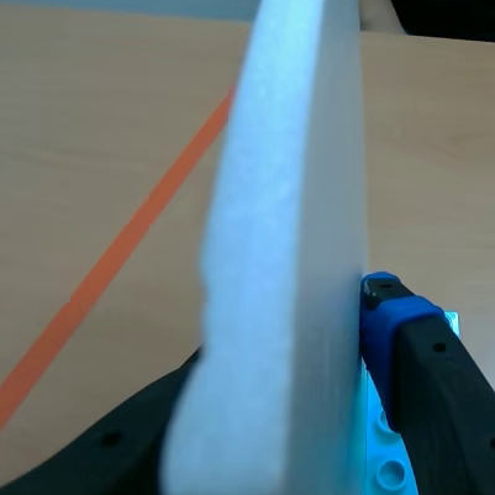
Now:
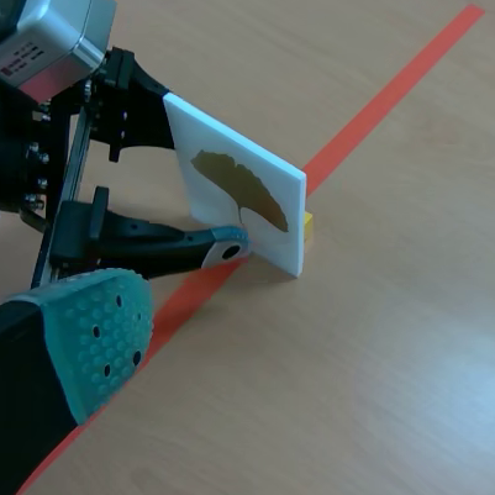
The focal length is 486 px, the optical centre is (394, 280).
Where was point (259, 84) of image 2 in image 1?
[34, 209]
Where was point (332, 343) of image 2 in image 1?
hidden
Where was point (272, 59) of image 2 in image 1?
[46, 181]
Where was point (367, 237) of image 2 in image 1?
[166, 324]
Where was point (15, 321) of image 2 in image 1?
on the gripper
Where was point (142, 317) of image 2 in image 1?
on the gripper
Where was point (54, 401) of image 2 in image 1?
on the gripper
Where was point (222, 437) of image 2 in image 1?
out of view
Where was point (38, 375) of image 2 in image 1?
on the gripper
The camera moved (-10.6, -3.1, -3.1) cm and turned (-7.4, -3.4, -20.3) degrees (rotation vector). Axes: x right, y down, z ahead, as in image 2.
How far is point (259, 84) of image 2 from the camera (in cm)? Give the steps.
Match in image 1: (34, 209)
Lens distortion: too large to triangulate
Depth ≈ 41.5 cm
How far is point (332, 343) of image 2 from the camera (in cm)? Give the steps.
Match in image 1: hidden, so can't triangulate
Depth ≈ 31.3 cm
